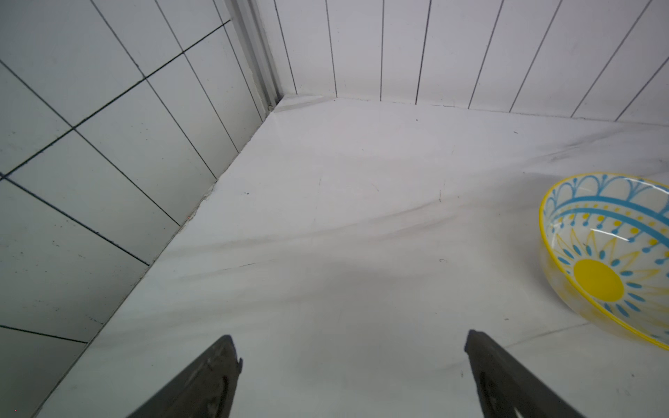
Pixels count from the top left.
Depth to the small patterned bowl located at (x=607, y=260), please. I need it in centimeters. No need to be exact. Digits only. 18
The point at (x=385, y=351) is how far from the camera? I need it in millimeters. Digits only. 166
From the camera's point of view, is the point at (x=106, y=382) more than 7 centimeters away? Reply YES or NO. YES.
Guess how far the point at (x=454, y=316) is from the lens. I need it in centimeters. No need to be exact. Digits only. 17
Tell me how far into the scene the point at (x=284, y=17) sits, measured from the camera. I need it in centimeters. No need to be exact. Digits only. 34
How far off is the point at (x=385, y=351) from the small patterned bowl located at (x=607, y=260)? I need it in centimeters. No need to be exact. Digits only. 18
